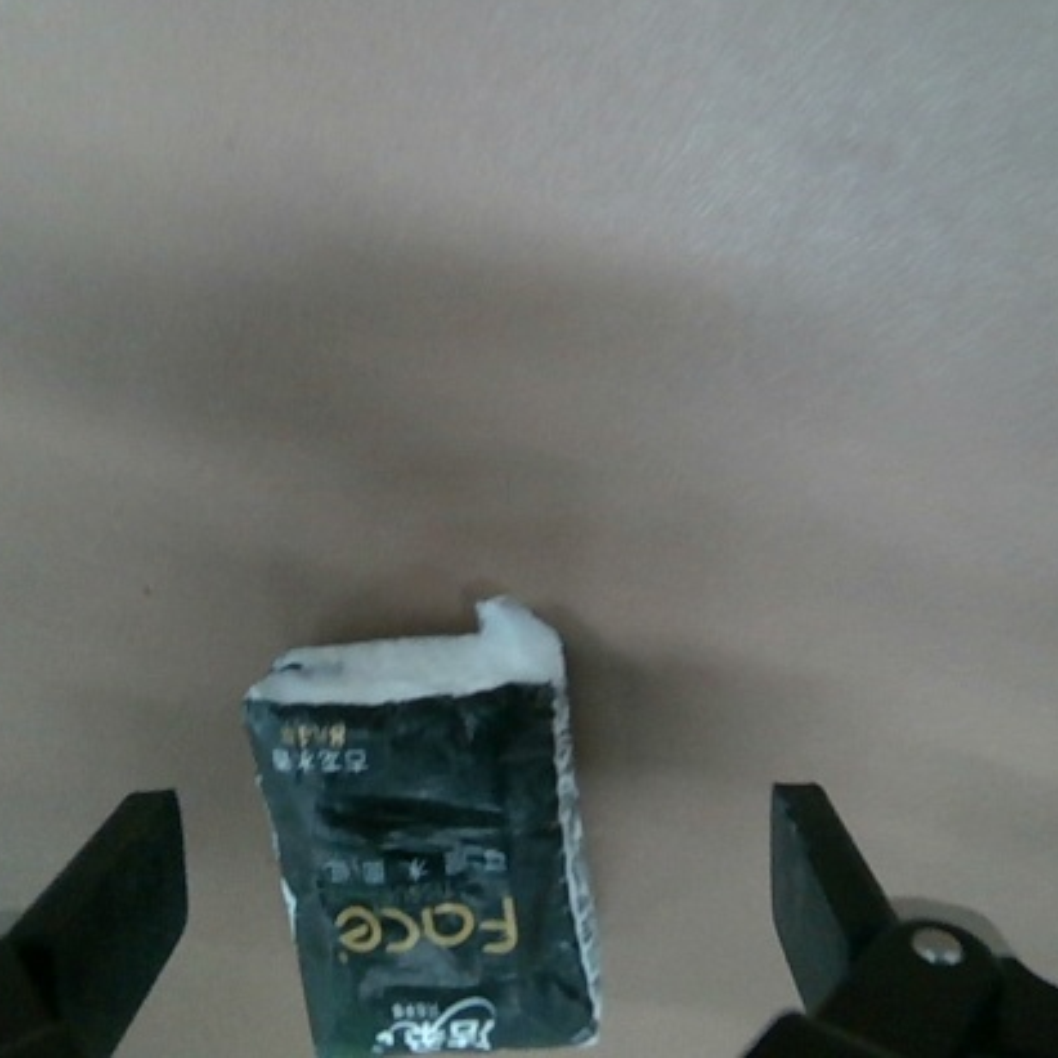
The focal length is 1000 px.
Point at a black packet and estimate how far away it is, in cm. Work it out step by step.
Pixel: (415, 760)
Endpoints: (279, 853), (578, 817)
Apparent size = √((578 − 279)² + (853 − 817)²) = 301 px
Physical size ≈ 5.1 cm
Distance = focal length × physical size / apparent size = 1000 × 5.1 / 301 = 16.9 cm
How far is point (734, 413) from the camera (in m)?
0.18
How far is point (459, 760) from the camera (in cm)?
16.1
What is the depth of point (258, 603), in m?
0.19
